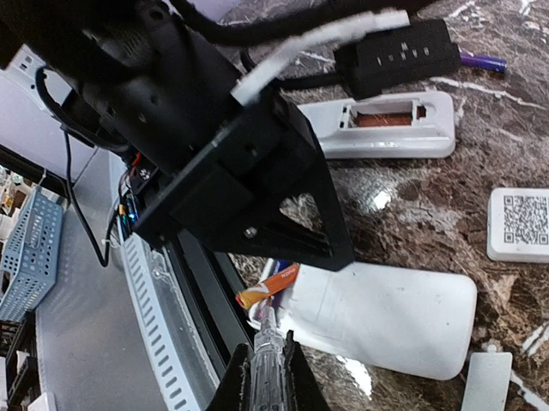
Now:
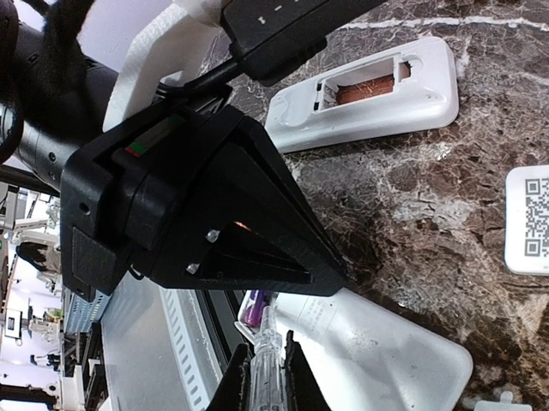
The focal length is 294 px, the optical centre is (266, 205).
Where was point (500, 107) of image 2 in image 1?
[483, 150]
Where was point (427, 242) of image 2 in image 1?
[426, 238]
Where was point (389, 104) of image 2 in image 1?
[406, 134]
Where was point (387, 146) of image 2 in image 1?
[394, 166]
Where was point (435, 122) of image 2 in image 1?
[438, 153]
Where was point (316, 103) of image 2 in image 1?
[342, 122]
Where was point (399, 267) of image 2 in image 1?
[403, 257]
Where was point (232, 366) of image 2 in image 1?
on the gripper
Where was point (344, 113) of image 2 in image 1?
[367, 134]
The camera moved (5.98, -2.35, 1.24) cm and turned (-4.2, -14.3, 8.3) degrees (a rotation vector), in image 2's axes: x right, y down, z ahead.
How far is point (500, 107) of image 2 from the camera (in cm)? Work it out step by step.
Same point in image 1: (483, 150)
Lens distortion: too large to triangulate
Estimated depth ≈ 9.6 cm
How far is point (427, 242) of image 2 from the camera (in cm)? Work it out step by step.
Same point in image 1: (426, 238)
Lens distortion: too large to triangulate
Estimated depth ≈ 11.4 cm
